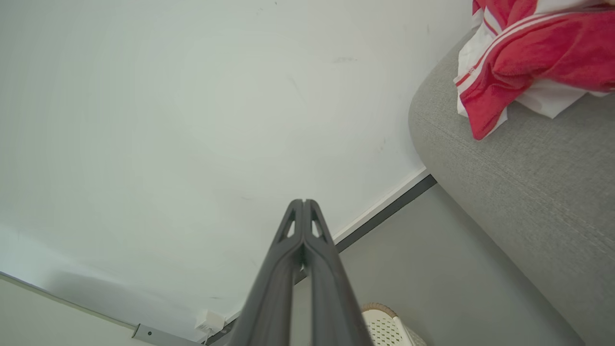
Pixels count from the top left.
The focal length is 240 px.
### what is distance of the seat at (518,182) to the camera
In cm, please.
20.2 cm

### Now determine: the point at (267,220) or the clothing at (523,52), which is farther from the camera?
The point at (267,220)

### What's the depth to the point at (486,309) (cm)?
39.8 cm

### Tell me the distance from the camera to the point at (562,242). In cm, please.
16.8 cm

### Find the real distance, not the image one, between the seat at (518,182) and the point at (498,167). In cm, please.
2.5 cm

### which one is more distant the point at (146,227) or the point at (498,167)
The point at (146,227)

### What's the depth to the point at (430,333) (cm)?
44.2 cm

